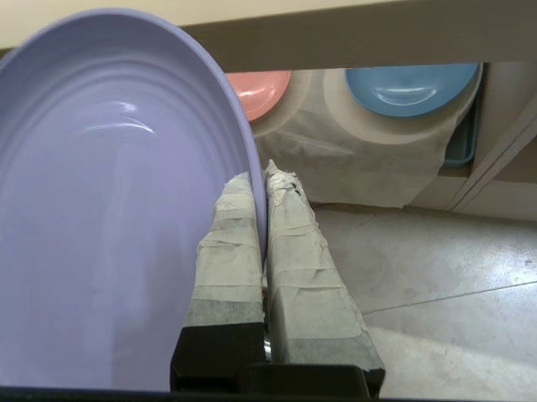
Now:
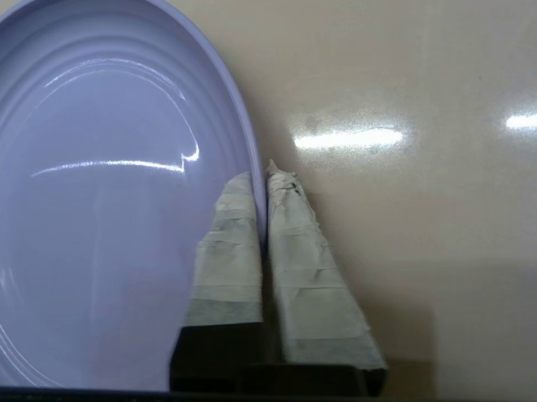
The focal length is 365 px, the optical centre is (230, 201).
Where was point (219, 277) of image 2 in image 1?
moved
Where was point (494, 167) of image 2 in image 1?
out of view
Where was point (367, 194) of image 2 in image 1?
out of view
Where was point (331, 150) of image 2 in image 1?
out of view
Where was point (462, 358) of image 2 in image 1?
out of view
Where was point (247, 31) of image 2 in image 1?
out of view
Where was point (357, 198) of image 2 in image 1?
out of view
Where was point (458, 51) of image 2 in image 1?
out of view
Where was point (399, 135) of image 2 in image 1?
out of view
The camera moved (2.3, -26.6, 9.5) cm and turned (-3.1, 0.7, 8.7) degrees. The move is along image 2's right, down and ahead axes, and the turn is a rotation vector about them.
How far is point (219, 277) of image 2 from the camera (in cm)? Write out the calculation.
Match in image 1: it moved, so can't triangulate
Depth by eye ≈ 8.8 cm
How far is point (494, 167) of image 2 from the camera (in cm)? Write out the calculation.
Match in image 1: out of view, so can't triangulate
Depth by eye ≈ 10.9 cm
